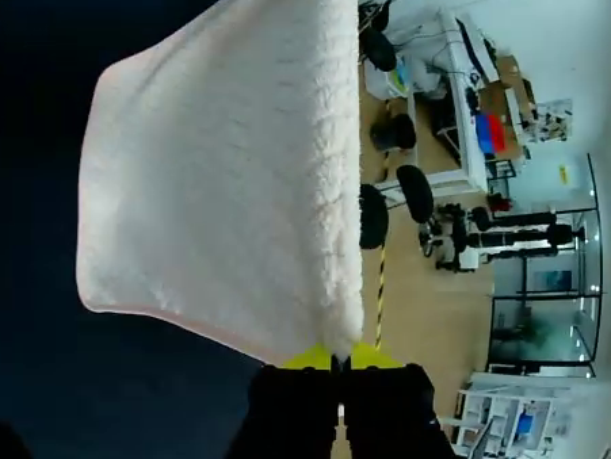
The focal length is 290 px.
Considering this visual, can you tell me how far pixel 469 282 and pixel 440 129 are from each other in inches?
70.10

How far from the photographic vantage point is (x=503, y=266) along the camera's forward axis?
3.590m

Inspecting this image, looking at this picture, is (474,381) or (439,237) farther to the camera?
(474,381)

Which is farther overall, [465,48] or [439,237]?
[439,237]

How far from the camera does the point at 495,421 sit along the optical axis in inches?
84.11

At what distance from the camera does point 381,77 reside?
172.2 cm

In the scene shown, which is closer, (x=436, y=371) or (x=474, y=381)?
(x=436, y=371)

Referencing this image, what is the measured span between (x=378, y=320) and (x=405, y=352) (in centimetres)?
50.0

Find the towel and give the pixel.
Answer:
[230, 179]

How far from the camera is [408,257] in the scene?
205.4 centimetres

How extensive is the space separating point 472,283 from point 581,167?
108.38 inches

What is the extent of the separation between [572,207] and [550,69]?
91.98 inches

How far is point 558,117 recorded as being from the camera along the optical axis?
7.248 ft

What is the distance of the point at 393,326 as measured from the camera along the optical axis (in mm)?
1870

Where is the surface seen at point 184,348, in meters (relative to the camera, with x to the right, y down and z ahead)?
(-0.174, 0.162, 0.350)

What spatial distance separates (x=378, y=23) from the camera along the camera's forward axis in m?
1.089

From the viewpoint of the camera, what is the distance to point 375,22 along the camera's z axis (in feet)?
3.569

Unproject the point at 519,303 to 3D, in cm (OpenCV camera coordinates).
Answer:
(310.3, 108.0, 321.2)
